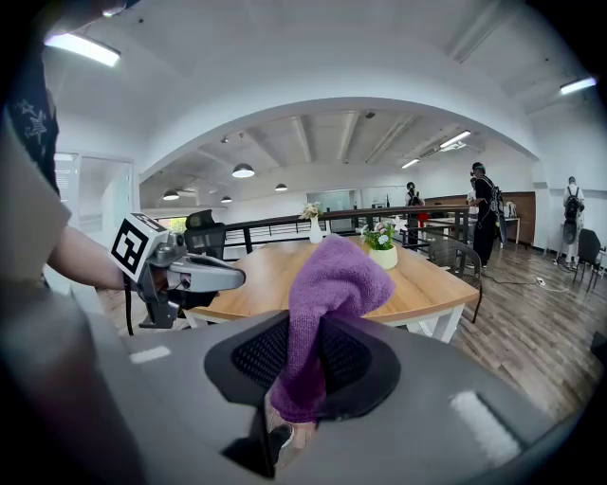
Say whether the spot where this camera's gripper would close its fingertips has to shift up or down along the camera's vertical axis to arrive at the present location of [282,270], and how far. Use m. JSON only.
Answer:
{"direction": "down", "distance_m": 0.078}

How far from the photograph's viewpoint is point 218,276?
15.2cm

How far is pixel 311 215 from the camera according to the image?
1.031m

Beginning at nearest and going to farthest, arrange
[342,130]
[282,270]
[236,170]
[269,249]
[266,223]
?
1. [282,270]
2. [269,249]
3. [266,223]
4. [236,170]
5. [342,130]

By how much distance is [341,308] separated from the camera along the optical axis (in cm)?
10.4

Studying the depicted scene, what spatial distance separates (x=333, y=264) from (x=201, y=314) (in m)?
0.502

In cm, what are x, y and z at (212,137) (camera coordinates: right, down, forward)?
(-117.8, -132.3, 138.7)

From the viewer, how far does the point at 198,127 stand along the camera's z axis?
1214mm

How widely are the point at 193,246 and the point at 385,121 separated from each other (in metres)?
5.279

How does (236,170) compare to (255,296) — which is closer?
(255,296)

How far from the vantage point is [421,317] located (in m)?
0.289

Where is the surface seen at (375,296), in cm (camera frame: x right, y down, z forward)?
(5.6, 4.5, 10.5)

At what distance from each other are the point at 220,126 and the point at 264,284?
183.2 centimetres

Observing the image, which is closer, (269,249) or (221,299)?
(221,299)

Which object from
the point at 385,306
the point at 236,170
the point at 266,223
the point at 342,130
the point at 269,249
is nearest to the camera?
the point at 385,306

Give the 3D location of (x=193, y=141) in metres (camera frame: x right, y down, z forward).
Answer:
(-1.435, -1.278, 1.311)

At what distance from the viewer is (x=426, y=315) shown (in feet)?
0.938

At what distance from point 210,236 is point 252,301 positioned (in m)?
1.113

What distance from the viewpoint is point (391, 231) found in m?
0.505

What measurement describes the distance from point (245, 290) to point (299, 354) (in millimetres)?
450

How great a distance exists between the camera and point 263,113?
1180 millimetres

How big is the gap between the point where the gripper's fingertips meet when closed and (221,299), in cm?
44.2

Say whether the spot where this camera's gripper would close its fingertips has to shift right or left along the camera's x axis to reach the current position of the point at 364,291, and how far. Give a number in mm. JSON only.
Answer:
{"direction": "right", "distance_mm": 54}

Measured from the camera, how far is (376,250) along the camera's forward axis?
0.530m

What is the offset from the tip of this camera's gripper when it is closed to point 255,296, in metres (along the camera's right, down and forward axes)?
(-0.156, 0.126, 0.327)

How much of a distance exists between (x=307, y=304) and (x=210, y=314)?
439 millimetres

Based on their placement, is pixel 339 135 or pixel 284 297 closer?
pixel 284 297
